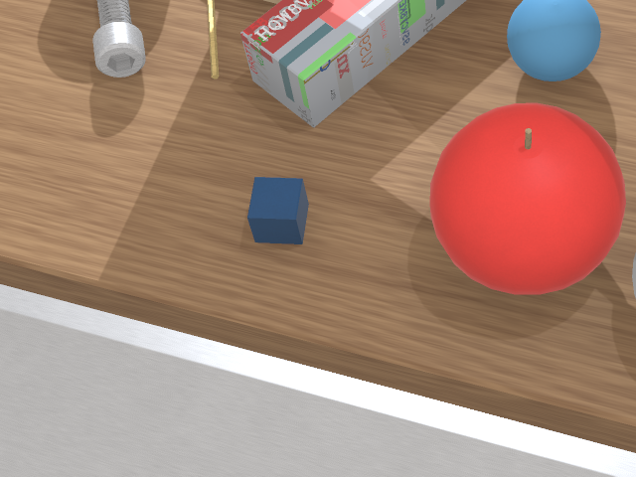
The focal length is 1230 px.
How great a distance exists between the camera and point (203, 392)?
1214 mm

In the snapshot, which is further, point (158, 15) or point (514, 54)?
point (158, 15)

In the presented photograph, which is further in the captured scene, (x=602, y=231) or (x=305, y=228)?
(x=305, y=228)

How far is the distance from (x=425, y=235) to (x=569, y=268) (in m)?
0.08

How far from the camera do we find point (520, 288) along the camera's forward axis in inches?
19.31

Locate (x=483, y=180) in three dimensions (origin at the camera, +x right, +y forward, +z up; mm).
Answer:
(64, 475, 22)

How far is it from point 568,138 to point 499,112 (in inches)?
1.25

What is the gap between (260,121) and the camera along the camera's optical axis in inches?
23.31

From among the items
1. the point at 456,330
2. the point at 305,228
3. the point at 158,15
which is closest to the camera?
the point at 456,330

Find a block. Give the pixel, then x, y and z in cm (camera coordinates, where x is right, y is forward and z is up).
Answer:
(278,210), at (-1.7, 53.7, 1.2)

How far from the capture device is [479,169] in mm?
477

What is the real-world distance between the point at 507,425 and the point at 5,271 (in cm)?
68.1

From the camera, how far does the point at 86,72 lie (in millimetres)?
623

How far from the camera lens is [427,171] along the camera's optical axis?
1.851 feet

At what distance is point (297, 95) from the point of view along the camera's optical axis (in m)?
0.57

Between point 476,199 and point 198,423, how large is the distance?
2.520 ft

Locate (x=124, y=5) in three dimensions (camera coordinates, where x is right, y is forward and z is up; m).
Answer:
(-0.098, 0.622, 0.118)

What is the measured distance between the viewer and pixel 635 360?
502 mm
